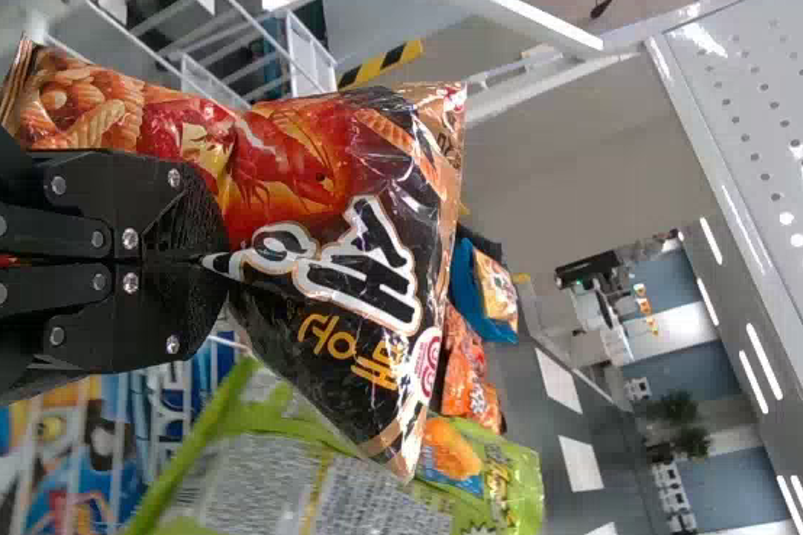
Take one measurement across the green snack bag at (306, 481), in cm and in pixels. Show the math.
Actual size ~ 22.1 cm
Opposite edges: (174, 459), (540, 521)
Size in pixels = sqrt((540 - 174)**2 + (521 - 459)**2) = 371 px
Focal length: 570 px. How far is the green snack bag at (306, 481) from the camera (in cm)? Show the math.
Distance = focal length * actual size / size in pixels = 570 * 22.1 / 371 = 34.0 cm
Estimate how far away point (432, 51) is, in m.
1.966
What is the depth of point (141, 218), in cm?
13.4
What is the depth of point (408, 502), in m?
0.320
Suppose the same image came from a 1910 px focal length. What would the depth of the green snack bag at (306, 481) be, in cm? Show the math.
Distance = focal length * actual size / size in pixels = 1910 * 22.1 / 371 = 113.8 cm
